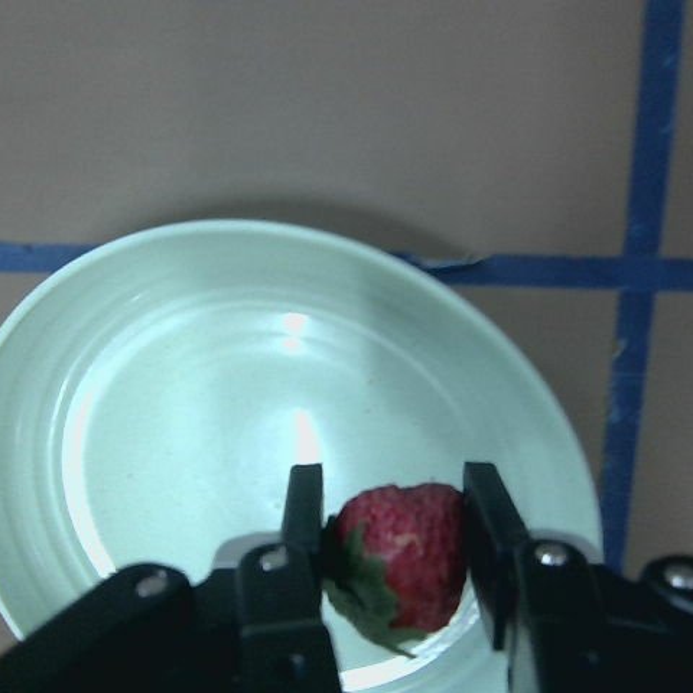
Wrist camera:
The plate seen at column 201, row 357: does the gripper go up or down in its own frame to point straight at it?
up
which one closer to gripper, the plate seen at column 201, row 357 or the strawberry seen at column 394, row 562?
the strawberry
